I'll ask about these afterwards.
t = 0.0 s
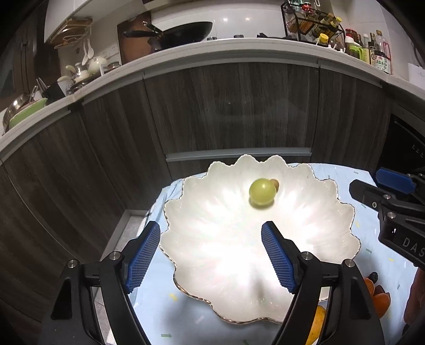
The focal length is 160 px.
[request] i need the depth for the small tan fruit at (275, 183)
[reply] 28.1 cm.
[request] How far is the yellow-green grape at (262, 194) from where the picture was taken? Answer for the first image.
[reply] 26.3 cm.
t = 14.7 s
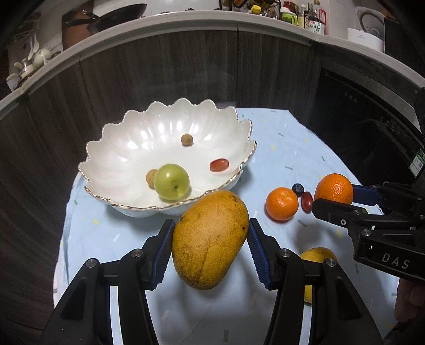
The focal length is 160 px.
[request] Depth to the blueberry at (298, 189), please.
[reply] 22.4 cm.
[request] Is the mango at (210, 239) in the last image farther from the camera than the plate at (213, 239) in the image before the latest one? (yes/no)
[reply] No.
